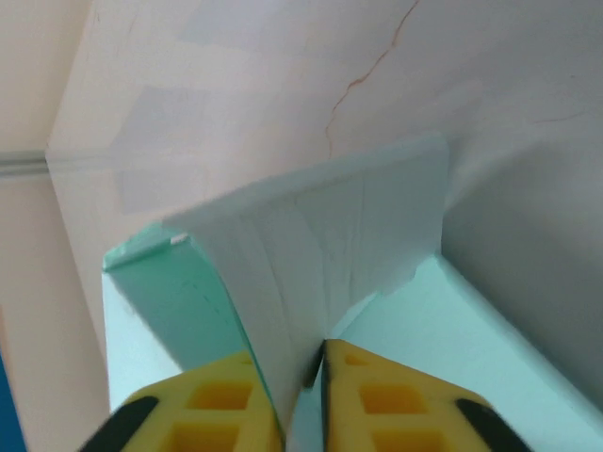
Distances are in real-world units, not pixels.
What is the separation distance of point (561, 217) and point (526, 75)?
47mm

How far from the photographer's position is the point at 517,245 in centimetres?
12.9

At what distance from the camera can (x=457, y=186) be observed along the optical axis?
5.55 inches

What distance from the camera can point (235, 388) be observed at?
7.0cm

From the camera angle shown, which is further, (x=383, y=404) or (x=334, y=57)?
(x=334, y=57)

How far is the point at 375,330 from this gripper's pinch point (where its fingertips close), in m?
0.080

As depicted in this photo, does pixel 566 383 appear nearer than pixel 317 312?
No

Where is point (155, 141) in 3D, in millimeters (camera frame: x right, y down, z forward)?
(-125, -74, 322)

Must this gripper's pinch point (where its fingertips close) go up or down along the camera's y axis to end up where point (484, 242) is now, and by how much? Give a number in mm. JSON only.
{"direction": "up", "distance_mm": 27}

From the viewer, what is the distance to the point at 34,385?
24.59 inches

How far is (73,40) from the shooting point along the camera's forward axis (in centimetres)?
41.8

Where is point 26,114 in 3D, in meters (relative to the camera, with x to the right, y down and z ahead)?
(-0.398, -0.163, 0.535)

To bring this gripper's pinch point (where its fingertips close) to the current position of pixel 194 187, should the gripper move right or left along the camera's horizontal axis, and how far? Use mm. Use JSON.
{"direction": "left", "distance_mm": 83}

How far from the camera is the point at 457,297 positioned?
0.141 meters

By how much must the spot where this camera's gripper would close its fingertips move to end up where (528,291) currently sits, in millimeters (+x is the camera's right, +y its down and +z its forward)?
(80, -10, 36)

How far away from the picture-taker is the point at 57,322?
66.3cm

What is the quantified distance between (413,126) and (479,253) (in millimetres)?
56

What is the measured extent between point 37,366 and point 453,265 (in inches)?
29.25

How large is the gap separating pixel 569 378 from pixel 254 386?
0.118 metres

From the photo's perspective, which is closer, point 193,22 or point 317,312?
point 317,312

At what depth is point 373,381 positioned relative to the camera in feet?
0.230

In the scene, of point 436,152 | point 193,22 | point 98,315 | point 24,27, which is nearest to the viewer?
point 436,152

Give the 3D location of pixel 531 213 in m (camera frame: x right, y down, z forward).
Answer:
(0.079, -0.004, 0.124)

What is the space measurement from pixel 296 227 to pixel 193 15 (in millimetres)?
229

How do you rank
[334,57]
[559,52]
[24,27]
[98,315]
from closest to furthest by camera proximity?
[559,52] < [334,57] < [24,27] < [98,315]

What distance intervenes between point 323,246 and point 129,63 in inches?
12.97

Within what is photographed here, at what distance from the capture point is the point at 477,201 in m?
0.137
